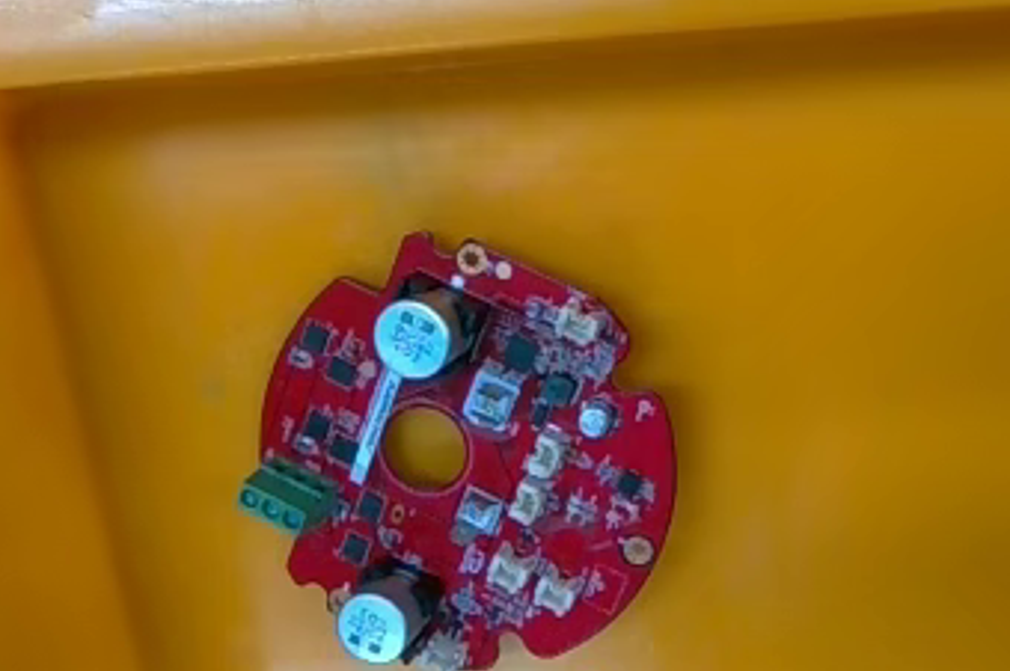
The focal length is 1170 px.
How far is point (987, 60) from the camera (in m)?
0.229
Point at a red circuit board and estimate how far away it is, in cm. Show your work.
Location: (604, 524)
Edge pixels: (276, 363), (658, 554)
Size in pixels = √((658 - 276)² + (554 - 363)²) = 427 px
Real size ≈ 9.1 cm
Distance from the camera = focal length · real size / size in pixels = 1170 · 9.1 / 427 = 24.9 cm
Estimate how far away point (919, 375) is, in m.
0.248
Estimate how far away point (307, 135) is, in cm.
23.8
